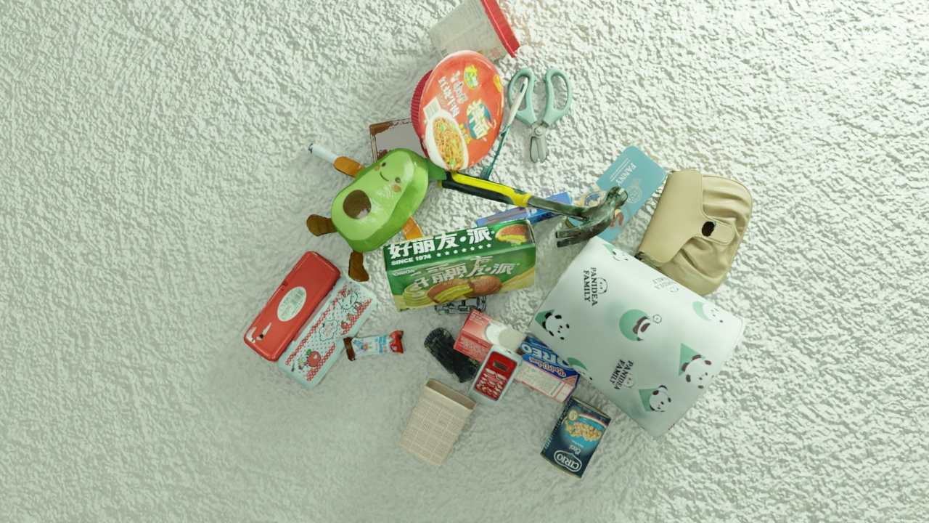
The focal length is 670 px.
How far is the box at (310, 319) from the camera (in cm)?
114.9
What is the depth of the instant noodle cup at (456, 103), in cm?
110.3
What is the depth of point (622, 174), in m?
1.085
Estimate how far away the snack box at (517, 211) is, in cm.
111.0
